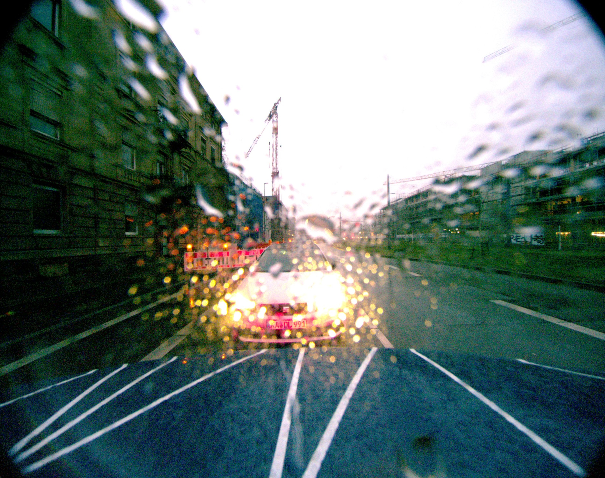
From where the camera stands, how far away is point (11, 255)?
6.86 meters

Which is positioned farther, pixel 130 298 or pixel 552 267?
pixel 552 267

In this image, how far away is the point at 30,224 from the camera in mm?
7351

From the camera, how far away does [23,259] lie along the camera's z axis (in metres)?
7.13

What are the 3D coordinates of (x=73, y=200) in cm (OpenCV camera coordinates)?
(-938, -165, 865)

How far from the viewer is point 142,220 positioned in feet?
40.2

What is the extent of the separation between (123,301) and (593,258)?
2685cm

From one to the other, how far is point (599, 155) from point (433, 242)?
95.8 feet

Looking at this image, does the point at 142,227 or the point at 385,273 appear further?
the point at 142,227

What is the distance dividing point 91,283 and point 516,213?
213ft

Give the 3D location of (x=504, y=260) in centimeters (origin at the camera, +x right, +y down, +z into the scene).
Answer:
(1330, 127, 1408)

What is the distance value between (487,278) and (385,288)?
4.09 m

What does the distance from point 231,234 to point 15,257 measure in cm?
1750

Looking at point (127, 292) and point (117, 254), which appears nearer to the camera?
point (127, 292)

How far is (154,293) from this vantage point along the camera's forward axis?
7.04 meters

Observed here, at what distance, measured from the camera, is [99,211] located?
969 centimetres

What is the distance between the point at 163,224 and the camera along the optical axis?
49.8 feet

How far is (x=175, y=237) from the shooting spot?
51.1 feet

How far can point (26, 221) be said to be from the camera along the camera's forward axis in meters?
7.19

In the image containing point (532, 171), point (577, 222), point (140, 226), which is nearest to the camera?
point (140, 226)

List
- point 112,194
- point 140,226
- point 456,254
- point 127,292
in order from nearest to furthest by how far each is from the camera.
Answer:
point 127,292 < point 112,194 < point 140,226 < point 456,254

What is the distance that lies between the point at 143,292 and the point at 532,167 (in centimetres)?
6526

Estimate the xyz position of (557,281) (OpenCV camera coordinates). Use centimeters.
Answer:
(773, 123, 647)
